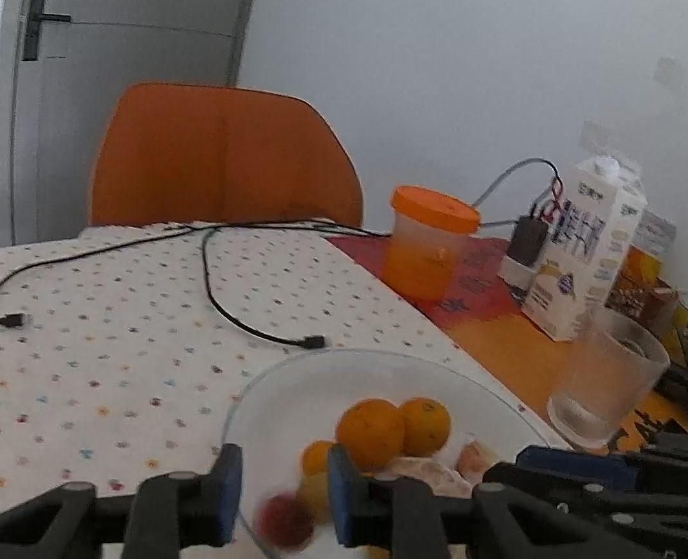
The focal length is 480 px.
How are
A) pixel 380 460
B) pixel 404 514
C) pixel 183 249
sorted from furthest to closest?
pixel 183 249, pixel 380 460, pixel 404 514

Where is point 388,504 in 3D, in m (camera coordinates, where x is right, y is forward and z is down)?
(0.011, 0.097, 0.049)

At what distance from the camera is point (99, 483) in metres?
0.212

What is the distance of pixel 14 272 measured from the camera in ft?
1.190

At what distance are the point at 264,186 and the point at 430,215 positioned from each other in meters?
0.405

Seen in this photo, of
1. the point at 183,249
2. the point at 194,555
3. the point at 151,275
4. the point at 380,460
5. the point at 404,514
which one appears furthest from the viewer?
the point at 183,249

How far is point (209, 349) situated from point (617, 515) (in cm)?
29.5

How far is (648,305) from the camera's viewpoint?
61.3cm

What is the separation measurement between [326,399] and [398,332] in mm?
163

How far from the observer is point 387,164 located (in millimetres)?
1195

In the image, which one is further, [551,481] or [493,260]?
[493,260]

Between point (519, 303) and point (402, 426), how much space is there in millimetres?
398

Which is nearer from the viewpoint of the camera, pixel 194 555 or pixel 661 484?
pixel 661 484

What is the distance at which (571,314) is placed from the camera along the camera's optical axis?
51.8cm

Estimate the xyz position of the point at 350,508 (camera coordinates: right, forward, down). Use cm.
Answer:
(0.2, 9.7, 5.0)

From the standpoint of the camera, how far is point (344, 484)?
10.7 centimetres

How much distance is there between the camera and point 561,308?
52.5 centimetres

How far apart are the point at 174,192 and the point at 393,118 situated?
652 millimetres

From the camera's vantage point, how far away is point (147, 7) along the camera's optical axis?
4.442 feet

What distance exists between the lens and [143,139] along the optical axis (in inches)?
25.36

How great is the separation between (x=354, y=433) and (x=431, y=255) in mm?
291

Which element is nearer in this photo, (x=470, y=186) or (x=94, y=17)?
(x=470, y=186)

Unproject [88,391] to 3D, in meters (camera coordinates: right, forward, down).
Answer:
(-0.163, 0.271, 0.069)
